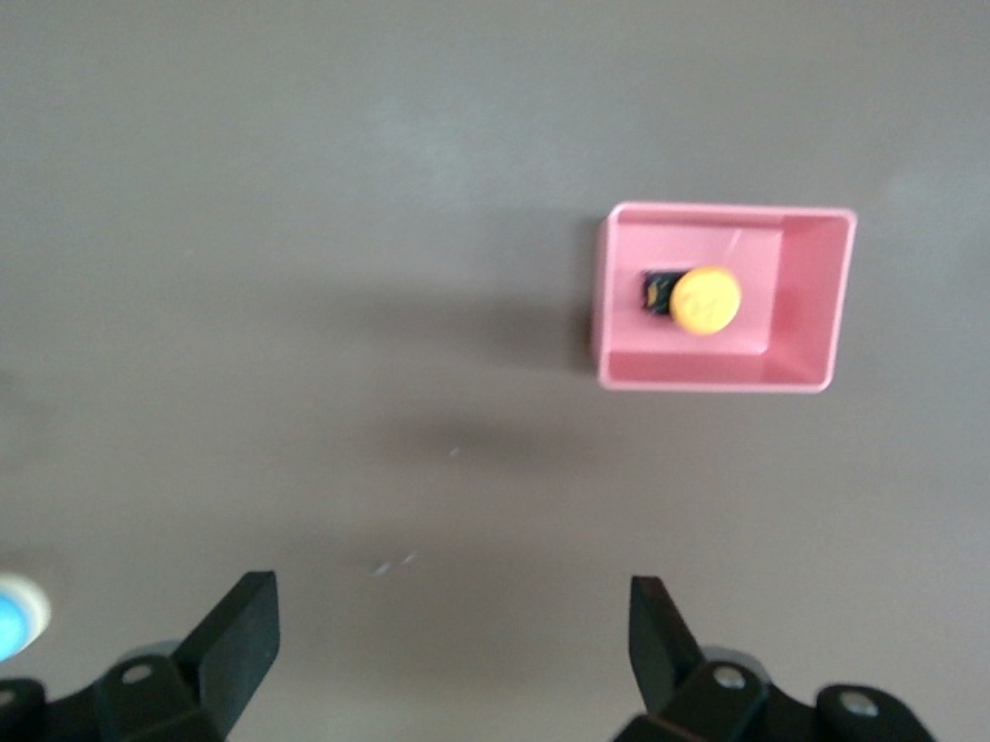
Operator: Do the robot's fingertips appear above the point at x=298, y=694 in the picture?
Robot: Yes.
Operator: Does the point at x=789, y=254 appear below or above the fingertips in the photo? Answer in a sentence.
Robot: In the photo, the point at x=789, y=254 is above the fingertips.
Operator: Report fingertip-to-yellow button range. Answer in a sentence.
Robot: I'd put it at 24.3 cm.
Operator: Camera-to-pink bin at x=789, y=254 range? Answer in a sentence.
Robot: It's 40.6 cm away.
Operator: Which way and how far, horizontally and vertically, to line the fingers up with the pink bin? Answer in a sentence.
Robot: Move 21.1 cm right and 11.2 cm up to align with the pink bin.
